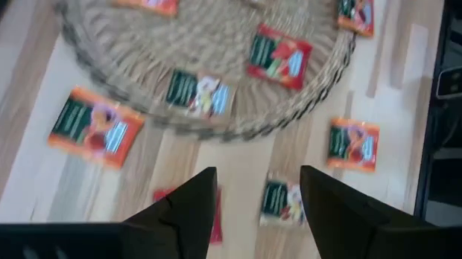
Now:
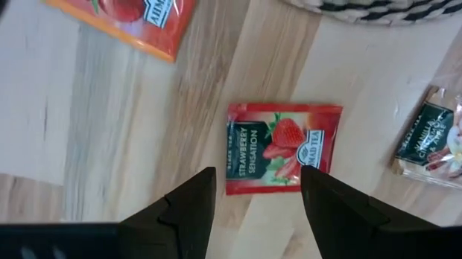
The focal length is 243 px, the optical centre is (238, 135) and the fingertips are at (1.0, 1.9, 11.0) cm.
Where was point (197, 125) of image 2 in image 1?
[134, 207]
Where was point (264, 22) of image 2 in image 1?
[171, 148]
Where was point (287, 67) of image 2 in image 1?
[185, 169]
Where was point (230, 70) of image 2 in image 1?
[153, 172]
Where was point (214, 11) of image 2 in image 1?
[143, 146]
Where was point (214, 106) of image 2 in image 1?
[144, 194]
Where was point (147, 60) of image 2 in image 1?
[105, 171]
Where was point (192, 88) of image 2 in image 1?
[131, 186]
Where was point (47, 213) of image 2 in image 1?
out of view
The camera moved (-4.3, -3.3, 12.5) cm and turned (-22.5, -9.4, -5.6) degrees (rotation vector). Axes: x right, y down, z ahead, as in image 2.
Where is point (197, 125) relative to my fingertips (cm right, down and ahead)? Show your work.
In image 1: (134, 207)
Lens distortion: small
Corrected for the turn = (134, 207) rotated by (22.5, 9.4, 5.6) degrees = (180, 101)
Disparity in y = 101 - 125 = -24 px
Pixels from centre = 101 - 135 = -34 px
Depth = (focal length × move down - pixels from centre × move ahead) / disparity = (243 × (-3.3) - (-34) × 12.5) / (-24) = (-801.9 - (-425)) / (-24) = -376.9 / (-24) = 15.7 cm
Right of the camera = (x - centre x) × depth / focal length = (197 - 238) × 15.7 / 243 = -2.6 cm
Down from the camera = (y - centre y) × depth / focal length = (125 - 135) × 15.7 / 243 = -0.6 cm
Offset = (right, down, depth) - fingertips = (-2.6, -0.6, 15.7) - (1.0, 1.9, 11.0) = (-3.6, -2.5, 4.7) cm
Would closing now pinch that exact spot? no
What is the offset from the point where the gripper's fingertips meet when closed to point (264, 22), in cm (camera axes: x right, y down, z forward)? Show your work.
In image 1: (171, 148)
Lens distortion: small
Corrected for the turn = (171, 148) rotated by (22.5, 9.4, 5.6) degrees = (214, 45)
Disparity in x = 214 - 264 = -50 px
Pixels from centre = 214 - 238 = -24 px
Depth = (focal length × move right - pixels from centre × move ahead) / disparity = (243 × (-4.3) - (-24) × 12.5) / (-50) = (-1044.9 - (-300)) / (-50) = -744.9 / (-50) = 14.9 cm
Right of the camera = (x - centre x) × depth / focal length = (264 - 238) × 14.9 / 243 = 1.6 cm
Down from the camera = (y - centre y) × depth / focal length = (22 - 135) × 14.9 / 243 = -6.9 cm
Offset = (right, down, depth) - fingertips = (1.6, -6.9, 14.9) - (1.0, 1.9, 11.0) = (0.6, -8.8, 3.9) cm
Would closing now pinch that exact spot? no
